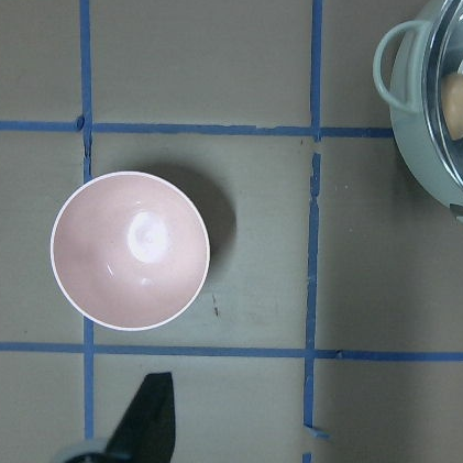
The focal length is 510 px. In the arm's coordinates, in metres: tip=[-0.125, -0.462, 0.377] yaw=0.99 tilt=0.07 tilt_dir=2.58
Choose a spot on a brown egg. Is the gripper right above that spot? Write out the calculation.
Brown egg: at (460, 95)
Spot straight below the gripper: (301, 239)
Gap right in the image ≈ 0.142 m
Gap up in the image ≈ 0.136 m
Image right, in the arm's axes = (cos(yaw), sin(yaw)) = (cos(0.99), sin(0.99)) = (0.549, 0.836)
Image up, in the arm's axes = (-sin(yaw), cos(yaw)) = (-0.836, 0.549)
Move = gap right * image right + gap up * image up = 0.142 * (0.549, 0.836) + 0.136 * (-0.836, 0.549) = (-0.036, 0.193) m
Goal = tip + move = (-0.125, -0.462) + (-0.036, 0.193) = (-0.161, -0.269) m
Distance to move = sqrt((-0.036)^2 + 0.193^2) = 0.196 m
Lined up (within 0.02 m)? 0.196 >= 0.02, so no
